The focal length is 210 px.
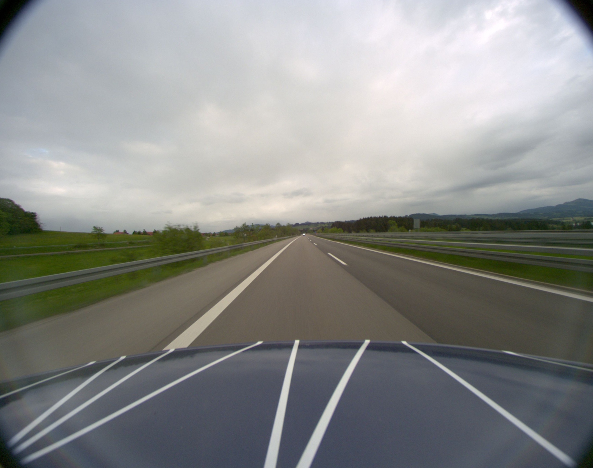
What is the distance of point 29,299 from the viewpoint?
405 centimetres

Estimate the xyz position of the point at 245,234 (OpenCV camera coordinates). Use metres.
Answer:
(-14.55, -0.59, 58.35)

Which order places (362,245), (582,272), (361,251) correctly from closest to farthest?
(582,272)
(361,251)
(362,245)

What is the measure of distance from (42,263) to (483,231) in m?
133

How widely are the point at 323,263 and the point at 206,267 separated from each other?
6.39 meters

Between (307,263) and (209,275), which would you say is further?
(307,263)

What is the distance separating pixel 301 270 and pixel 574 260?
8080 millimetres

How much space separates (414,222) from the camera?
156 feet

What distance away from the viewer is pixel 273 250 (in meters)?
21.7

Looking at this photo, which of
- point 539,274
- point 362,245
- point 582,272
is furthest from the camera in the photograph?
point 362,245

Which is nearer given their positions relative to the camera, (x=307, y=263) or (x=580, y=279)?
(x=580, y=279)

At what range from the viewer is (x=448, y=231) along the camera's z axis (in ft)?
117

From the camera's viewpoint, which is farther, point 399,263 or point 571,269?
point 399,263

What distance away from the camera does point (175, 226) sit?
23.3 meters

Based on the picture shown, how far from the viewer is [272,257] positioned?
14.7m

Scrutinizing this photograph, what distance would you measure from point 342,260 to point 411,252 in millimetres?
4329

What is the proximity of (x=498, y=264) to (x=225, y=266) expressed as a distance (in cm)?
1153

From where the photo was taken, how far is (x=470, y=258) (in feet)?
27.6

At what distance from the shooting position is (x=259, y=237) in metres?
61.9

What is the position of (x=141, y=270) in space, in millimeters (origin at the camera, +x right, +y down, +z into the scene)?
(-5215, 1139, 6930)

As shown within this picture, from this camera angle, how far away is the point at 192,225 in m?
24.2

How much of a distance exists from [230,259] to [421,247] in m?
12.2

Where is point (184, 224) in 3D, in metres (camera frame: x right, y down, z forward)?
(-13.09, -1.35, 24.08)
